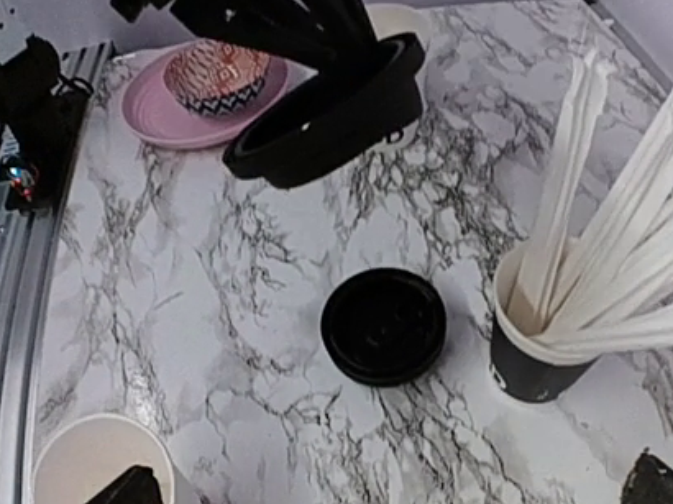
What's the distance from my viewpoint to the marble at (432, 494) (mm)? 351
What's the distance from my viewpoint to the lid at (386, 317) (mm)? 402
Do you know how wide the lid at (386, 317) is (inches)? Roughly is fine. 3
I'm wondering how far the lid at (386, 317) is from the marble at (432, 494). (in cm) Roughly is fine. 13
